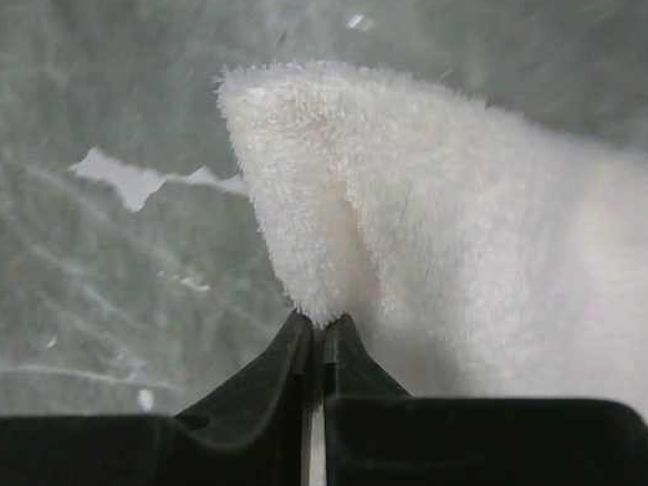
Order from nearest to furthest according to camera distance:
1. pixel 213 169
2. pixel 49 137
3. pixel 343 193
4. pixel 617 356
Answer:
pixel 617 356 < pixel 343 193 < pixel 213 169 < pixel 49 137

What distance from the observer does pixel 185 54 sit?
0.174 m

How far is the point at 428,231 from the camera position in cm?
13.7

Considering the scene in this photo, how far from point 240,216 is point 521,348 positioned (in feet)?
0.313

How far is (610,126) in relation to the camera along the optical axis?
0.136 metres

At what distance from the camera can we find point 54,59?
0.193 meters

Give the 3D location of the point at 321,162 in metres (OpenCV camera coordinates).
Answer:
(-0.001, -0.023, 0.152)

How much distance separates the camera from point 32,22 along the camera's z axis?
193 mm

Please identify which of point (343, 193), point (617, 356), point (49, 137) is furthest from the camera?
point (49, 137)

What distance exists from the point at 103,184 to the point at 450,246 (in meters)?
0.126

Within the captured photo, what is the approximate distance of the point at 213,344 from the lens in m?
0.189

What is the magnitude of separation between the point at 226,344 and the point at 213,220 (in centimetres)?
4.3

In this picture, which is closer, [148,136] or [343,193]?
[343,193]

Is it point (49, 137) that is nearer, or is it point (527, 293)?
point (527, 293)

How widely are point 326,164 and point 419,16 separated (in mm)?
48

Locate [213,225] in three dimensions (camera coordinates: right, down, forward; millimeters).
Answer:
(-37, -6, 181)

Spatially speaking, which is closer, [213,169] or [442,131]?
[442,131]

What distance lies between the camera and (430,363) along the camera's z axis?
0.139 meters

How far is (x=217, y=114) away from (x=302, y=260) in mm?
63

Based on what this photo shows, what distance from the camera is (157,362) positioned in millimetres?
199

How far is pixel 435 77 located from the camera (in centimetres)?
14.9

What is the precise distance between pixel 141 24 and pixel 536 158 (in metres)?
0.131

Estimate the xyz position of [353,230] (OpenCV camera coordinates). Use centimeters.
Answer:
(0.8, -0.3, 14.5)
